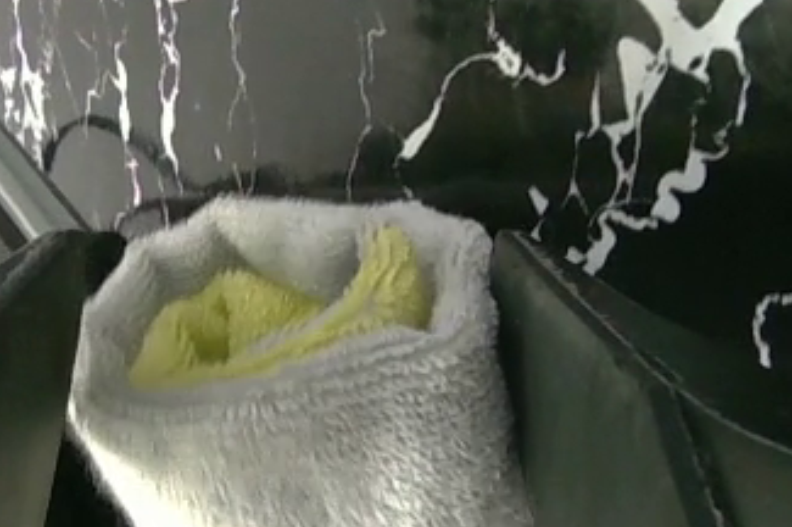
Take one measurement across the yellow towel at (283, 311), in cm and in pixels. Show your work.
True size ≈ 5.0 cm
Opposite edges: (140, 352), (422, 273)
Size in the image = √((422 - 140)² + (352 - 273)²) = 293 px
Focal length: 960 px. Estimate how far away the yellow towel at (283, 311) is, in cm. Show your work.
Depth = focal length × true size / size in the image = 960 × 5.0 / 293 = 16.4 cm
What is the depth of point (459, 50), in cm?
17.8
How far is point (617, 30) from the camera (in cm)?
14.7
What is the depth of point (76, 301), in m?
0.143
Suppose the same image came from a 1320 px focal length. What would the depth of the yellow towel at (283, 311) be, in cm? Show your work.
Depth = focal length × true size / size in the image = 1320 × 5.0 / 293 = 22.5 cm
